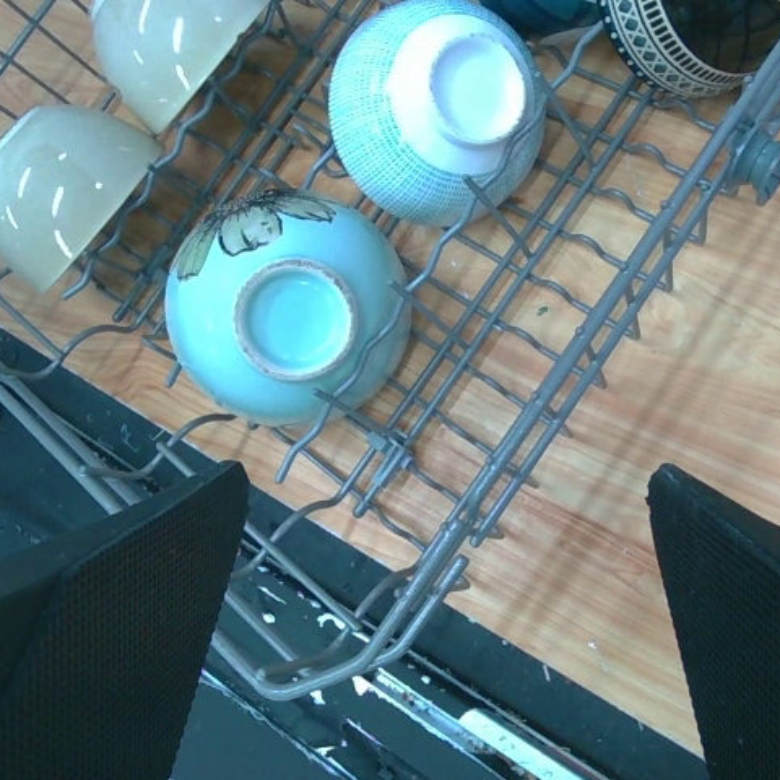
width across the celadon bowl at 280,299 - 11 cm
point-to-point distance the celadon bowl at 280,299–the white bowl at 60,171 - 17 cm
